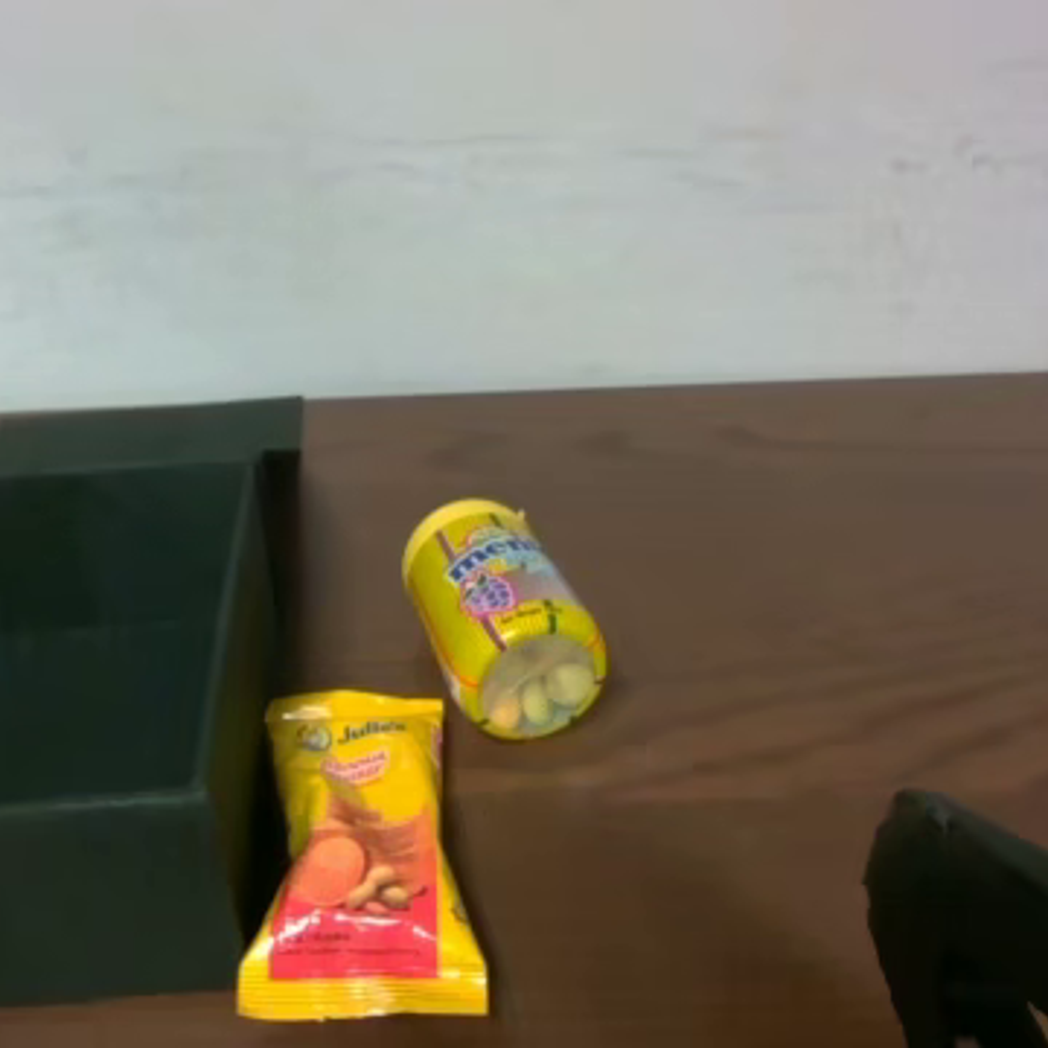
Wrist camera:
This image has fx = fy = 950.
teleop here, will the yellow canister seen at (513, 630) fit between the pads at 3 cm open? no
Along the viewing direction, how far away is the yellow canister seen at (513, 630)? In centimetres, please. 31.2 cm
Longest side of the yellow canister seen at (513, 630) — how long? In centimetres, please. 9.5 cm
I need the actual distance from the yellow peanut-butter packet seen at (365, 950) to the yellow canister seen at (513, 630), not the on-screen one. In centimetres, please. 11.0 cm
